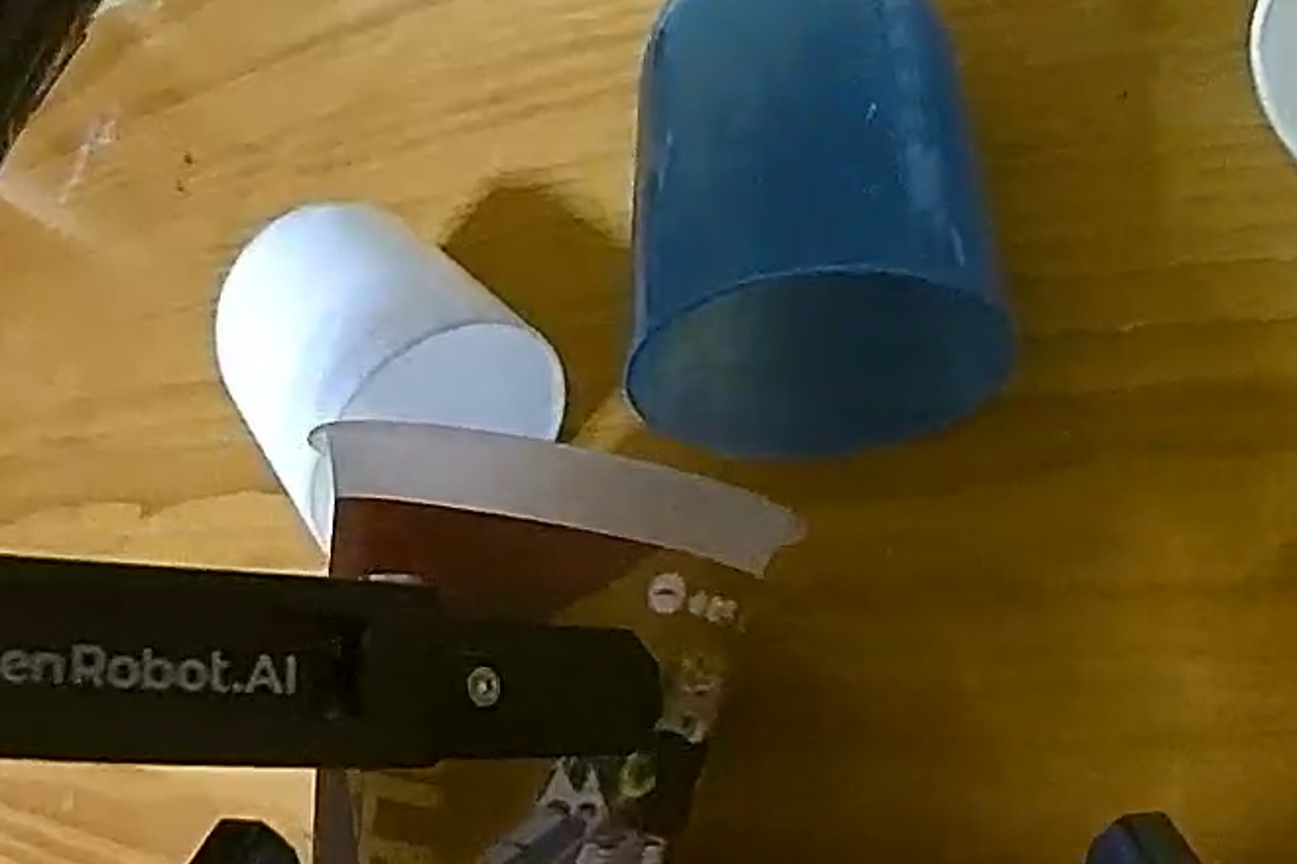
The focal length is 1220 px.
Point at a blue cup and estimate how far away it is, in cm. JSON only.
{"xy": [809, 203], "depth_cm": 20.0}
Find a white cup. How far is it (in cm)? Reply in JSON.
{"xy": [367, 321], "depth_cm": 25.0}
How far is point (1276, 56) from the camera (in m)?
0.184
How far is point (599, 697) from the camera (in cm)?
16.2
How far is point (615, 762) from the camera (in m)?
0.170
